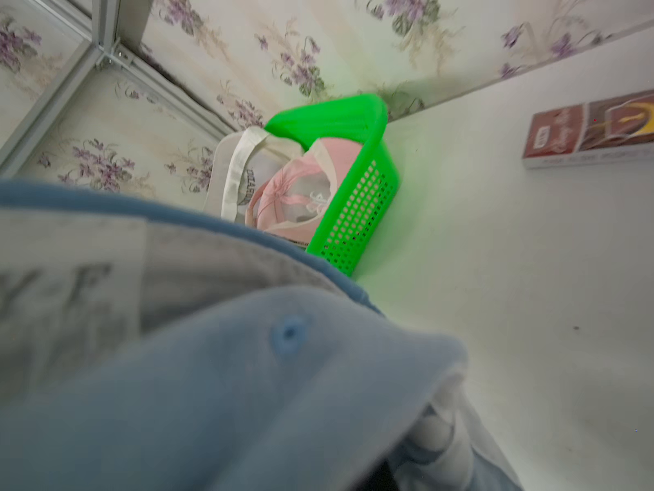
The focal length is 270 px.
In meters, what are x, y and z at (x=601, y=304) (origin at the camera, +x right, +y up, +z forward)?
(0.186, -0.038, 0.178)

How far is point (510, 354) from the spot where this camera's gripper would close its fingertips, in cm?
17.5

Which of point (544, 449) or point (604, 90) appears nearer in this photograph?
point (544, 449)

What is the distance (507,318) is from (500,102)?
0.23 meters

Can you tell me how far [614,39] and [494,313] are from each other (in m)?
0.29

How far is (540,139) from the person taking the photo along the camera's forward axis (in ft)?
0.78

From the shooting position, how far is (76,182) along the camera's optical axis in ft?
1.85

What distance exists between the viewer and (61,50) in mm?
541

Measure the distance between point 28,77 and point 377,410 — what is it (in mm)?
775

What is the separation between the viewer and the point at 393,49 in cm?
37.3

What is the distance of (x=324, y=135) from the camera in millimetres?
450

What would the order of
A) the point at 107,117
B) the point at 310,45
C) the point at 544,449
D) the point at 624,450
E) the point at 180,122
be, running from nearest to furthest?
the point at 624,450
the point at 544,449
the point at 310,45
the point at 107,117
the point at 180,122

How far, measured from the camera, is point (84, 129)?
0.57 m

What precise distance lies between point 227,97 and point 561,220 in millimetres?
645

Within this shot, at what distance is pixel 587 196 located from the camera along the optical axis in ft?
0.68

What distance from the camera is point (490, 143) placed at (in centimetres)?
28.9

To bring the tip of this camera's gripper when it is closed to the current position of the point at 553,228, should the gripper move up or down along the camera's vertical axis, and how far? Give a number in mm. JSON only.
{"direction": "up", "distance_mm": 63}

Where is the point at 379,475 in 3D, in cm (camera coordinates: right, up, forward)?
(1.2, -4.8, 6.1)

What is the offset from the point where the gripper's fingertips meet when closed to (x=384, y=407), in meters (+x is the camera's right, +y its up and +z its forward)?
(0.010, 0.010, -0.022)

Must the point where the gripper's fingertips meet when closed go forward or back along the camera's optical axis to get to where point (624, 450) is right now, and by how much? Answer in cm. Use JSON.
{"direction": "forward", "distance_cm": 5.3}

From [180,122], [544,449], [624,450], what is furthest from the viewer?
[180,122]

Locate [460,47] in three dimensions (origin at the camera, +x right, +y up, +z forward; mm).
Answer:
(167, 230, 334)

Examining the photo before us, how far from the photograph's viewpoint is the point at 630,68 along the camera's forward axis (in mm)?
222

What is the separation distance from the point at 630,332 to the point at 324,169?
1.243 ft

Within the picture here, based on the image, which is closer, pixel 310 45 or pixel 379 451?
pixel 379 451

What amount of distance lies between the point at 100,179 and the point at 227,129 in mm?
287
